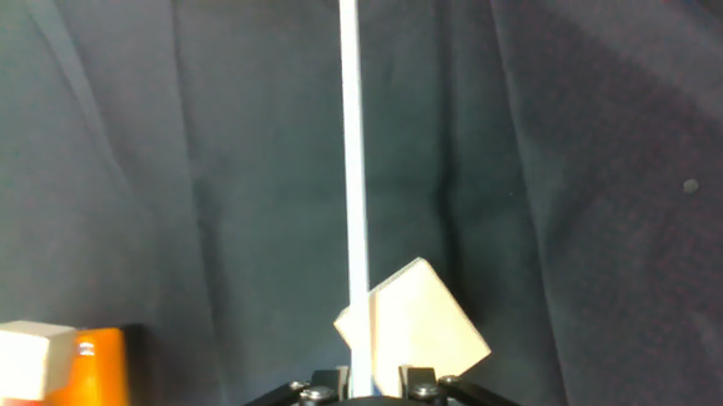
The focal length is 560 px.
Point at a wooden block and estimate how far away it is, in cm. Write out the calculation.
Location: (425, 335)
Opposite edges: (373, 361), (456, 303)
Span in pixels = sqrt((456 - 373)^2 + (361 - 303)^2) = 101 px
True span ≈ 5.3 cm
Depth = focal length * true span / span in pixels = 560 * 5.3 / 101 = 29.4 cm
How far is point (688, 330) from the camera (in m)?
0.36
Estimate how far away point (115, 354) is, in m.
0.32
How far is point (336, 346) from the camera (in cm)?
35.3
